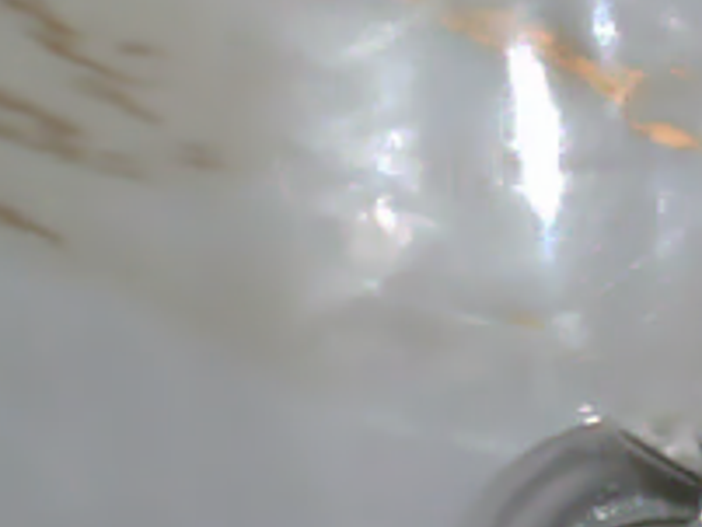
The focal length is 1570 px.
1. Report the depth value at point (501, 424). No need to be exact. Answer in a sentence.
The depth is 307 millimetres.
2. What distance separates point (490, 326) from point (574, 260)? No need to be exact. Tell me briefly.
Estimated: 21 millimetres.
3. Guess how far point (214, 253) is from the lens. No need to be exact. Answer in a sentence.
That's 316 millimetres.
